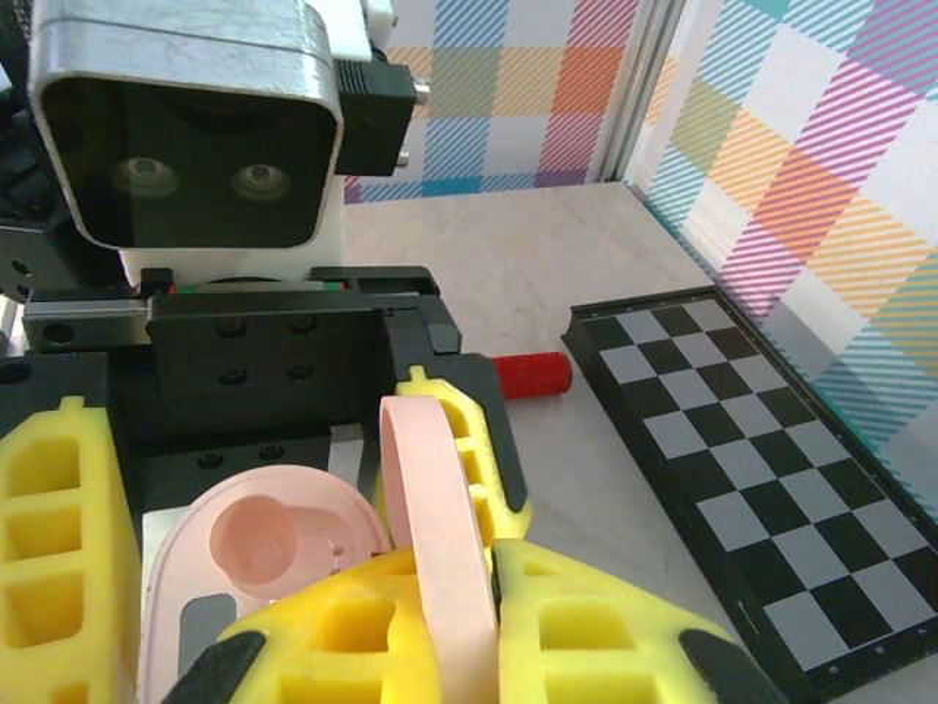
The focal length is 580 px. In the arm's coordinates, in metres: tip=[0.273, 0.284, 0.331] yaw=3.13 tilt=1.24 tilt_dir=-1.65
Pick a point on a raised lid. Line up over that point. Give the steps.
Raised lid: pixel (440, 543)
Where the gripper would land: (471, 571)
Offset right in the picture ≈ -0.008 m
Offset up in the picture ≈ -0.007 m (as if seen from straight overhead; perspective puts the point's pixel above the landing spot)
Picture right, in the arm's axes = (cos(yaw), sin(yaw)) = (cos(3.13), sin(3.13)) = (-1.000, 0.012)
Picture up, in the arm's axes = (-sin(yaw), cos(yaw)) = (-0.012, -1.000)
Move = offset right × picture right + offset up × picture up = -0.008 × (-1.000, 0.012) + (-0.007) × (-0.012, -1.000) = (0.008, 0.007) m
New position = tip + move = (0.273, 0.284) + (0.008, 0.007) = (0.281, 0.291) m
Distance to move = √(0.008² + 0.007²) = 0.011 m
Lined up before the move (within 0.02 m)? 0.011 < 0.02, so yes
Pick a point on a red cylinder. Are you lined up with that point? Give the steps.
Red cylinder: pixel (528, 374)
Where the gripper would land: (471, 571)
Offset right in the picture ≈ 0.100 m
Offset up in the picture ≈ 0.303 m
Picture right, in the arm's axes = (cos(yaw), sin(yaw)) = (cos(3.13), sin(3.13)) = (-1.000, 0.012)
Picture up, in the arm's axes = (-sin(yaw), cos(yaw)) = (-0.012, -1.000)
Move = offset right × picture right + offset up × picture up = 0.100 × (-1.000, 0.012) + 0.303 × (-0.012, -1.000) = (-0.104, -0.302) m
New position = tip + move = (0.273, 0.284) + (-0.104, -0.302) = (0.169, -0.018) m
Distance to move = √((-0.104)² + (-0.302)²) = 0.319 m
Lined up (within 0.02 m)? 0.319 ≥ 0.02, so no
